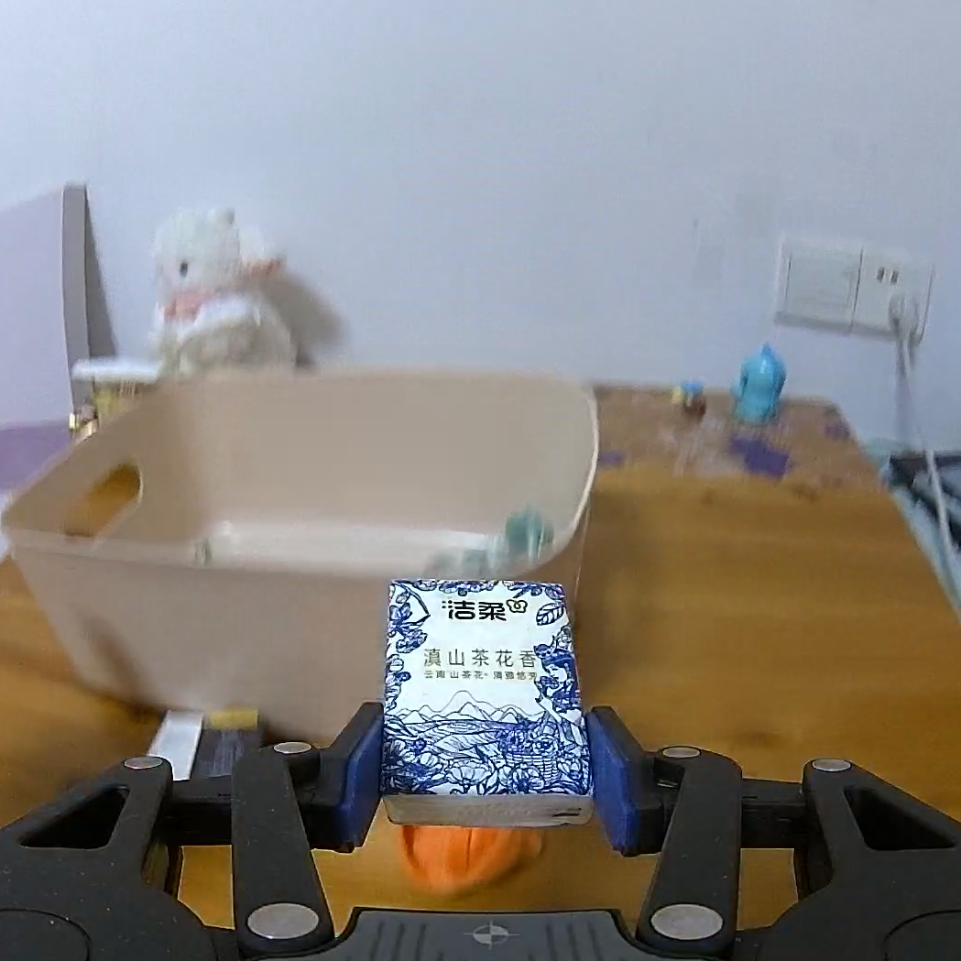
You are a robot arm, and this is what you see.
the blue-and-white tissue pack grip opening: 4.1 centimeters
